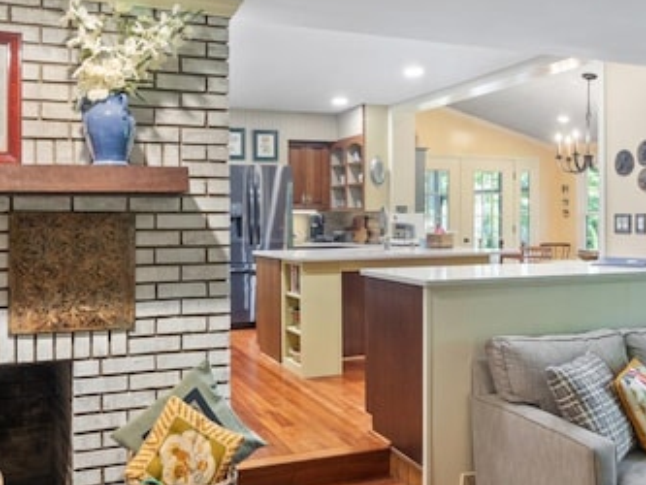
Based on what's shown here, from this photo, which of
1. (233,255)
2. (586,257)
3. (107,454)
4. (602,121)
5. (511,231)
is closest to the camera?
(107,454)

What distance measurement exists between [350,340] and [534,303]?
2.20 m

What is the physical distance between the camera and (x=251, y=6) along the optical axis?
2.77 m

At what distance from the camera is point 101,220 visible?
238 cm

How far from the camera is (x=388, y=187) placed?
7.20 metres

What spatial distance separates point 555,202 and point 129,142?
8558 millimetres

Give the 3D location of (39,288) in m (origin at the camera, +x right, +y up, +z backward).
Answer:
(-0.99, -0.16, -2.30)

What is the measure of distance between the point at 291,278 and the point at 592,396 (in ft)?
8.54

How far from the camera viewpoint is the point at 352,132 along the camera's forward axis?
24.6 feet

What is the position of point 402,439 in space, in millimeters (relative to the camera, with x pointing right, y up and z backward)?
(370, -925, -3238)

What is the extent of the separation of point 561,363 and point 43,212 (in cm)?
216

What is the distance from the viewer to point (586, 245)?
8.63 metres

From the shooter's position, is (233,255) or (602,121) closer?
(602,121)

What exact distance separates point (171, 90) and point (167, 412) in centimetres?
119

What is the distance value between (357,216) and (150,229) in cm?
536

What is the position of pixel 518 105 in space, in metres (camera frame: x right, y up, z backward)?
(2.47, 1.75, -8.55)

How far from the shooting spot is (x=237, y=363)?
516 centimetres

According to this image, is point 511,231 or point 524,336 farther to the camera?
point 511,231

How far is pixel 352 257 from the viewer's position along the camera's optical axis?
15.9 ft

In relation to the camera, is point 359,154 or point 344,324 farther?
point 359,154

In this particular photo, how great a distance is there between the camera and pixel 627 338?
3.21 meters

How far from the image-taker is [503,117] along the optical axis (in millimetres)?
9132

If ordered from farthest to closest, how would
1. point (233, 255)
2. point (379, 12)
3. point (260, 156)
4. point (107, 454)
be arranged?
point (260, 156) > point (233, 255) > point (379, 12) > point (107, 454)
